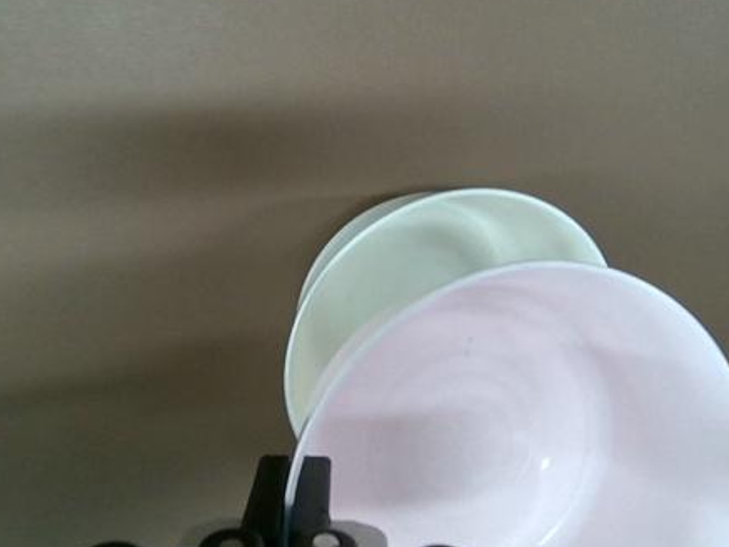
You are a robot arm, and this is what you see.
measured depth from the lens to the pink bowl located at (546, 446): 20.5 cm
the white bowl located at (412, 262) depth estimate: 25.3 cm
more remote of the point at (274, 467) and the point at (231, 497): the point at (231, 497)
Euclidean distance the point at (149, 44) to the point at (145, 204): 5.4 cm
